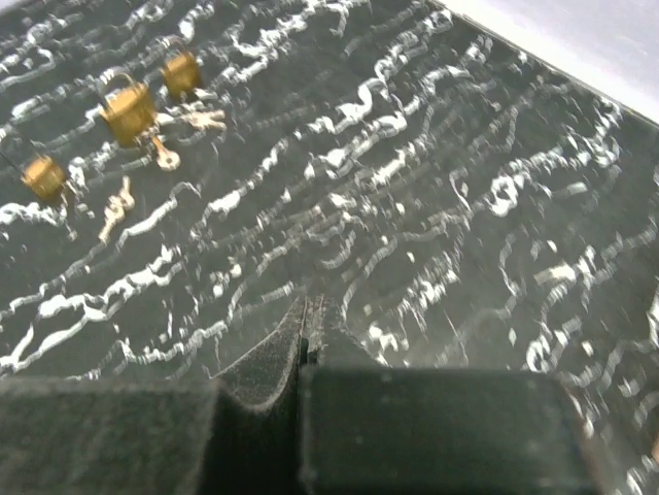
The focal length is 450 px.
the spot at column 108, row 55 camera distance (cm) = 48.4
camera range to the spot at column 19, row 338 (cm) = 34.4
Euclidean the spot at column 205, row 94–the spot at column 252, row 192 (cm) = 13.3
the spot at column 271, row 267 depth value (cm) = 37.3
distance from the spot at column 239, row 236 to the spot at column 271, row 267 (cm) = 4.1
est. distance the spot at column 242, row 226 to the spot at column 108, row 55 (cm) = 26.6
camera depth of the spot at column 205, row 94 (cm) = 46.0
